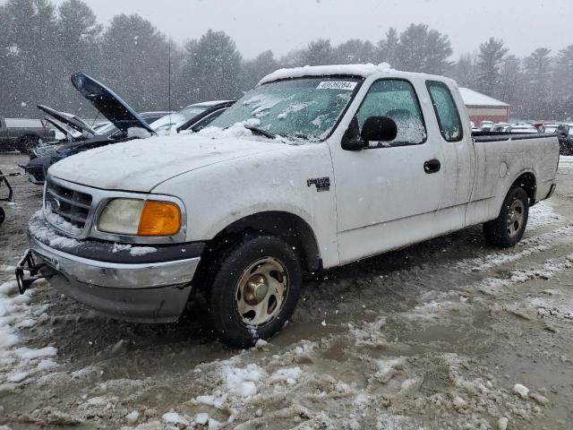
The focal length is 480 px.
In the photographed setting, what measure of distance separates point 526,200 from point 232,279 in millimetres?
4235

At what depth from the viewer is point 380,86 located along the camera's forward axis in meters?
3.95

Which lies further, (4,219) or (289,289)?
(4,219)

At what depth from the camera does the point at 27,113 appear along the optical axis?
4500 cm

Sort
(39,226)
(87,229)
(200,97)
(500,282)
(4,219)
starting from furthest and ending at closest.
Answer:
(200,97), (4,219), (500,282), (39,226), (87,229)

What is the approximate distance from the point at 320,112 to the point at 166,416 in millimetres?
2364

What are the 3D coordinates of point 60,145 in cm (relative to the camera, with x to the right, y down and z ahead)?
(-419, -129, 889)

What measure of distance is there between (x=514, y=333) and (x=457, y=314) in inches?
17.5

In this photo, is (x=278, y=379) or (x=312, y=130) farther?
(x=312, y=130)

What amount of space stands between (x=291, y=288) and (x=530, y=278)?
106 inches

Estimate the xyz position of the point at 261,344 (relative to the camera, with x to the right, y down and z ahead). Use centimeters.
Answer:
(-16, 86, 320)

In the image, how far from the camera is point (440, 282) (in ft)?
15.0

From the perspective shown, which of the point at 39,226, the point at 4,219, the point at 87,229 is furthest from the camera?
the point at 4,219

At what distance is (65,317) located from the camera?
11.9ft

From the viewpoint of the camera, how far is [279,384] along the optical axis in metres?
2.79

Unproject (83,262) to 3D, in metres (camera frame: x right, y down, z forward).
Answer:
(-1.15, 0.27, 2.72)

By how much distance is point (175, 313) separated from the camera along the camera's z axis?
2.86m

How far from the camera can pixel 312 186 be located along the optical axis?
129 inches

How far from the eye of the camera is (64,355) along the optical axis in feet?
10.3

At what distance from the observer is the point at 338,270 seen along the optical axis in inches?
187

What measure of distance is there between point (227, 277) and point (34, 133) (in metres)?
20.4

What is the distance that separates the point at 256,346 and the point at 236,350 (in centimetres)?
13

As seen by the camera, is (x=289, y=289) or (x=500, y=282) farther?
(x=500, y=282)
